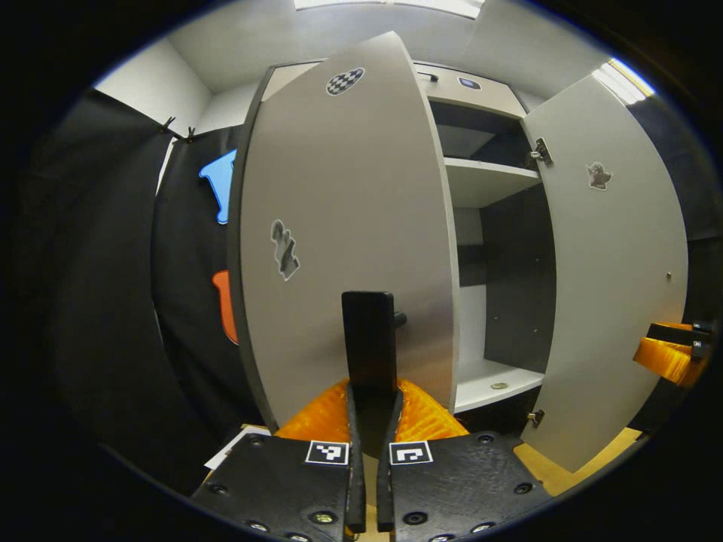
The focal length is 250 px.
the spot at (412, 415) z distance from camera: 9.1 cm.
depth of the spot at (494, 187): 39.6 cm.
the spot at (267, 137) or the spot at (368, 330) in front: The spot at (368, 330).
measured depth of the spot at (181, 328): 62.2 cm.
